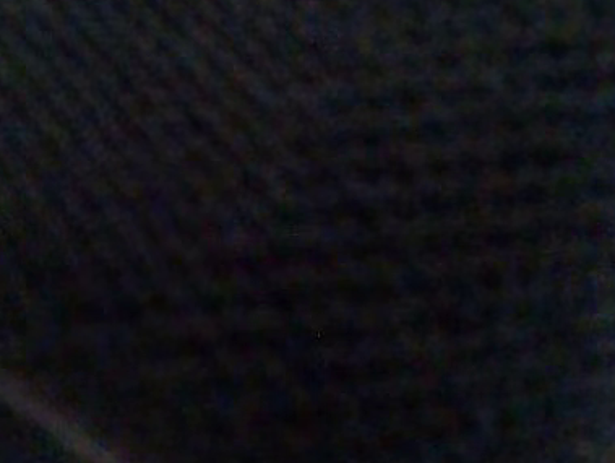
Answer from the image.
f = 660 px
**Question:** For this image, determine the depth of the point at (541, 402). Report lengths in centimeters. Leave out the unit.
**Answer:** 7.0

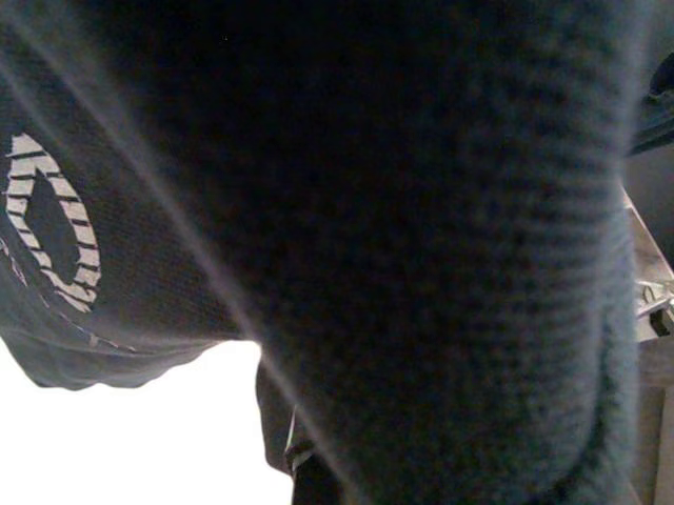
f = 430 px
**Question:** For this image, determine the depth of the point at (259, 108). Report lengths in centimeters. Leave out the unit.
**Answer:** 6.6

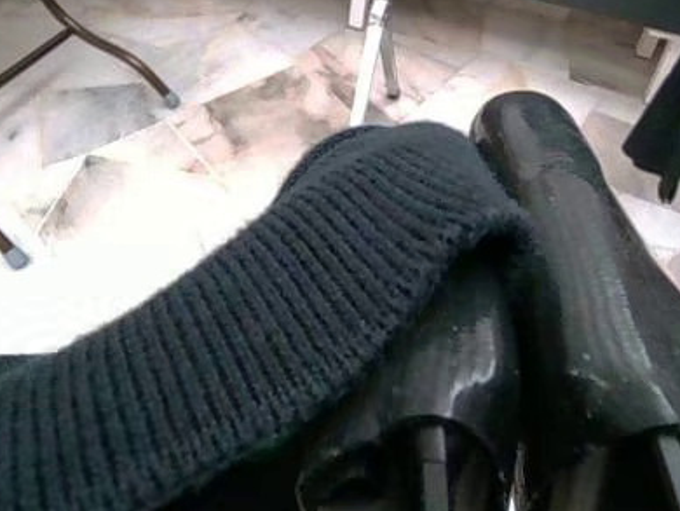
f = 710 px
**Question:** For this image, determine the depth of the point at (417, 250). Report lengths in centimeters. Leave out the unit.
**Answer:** 6.0

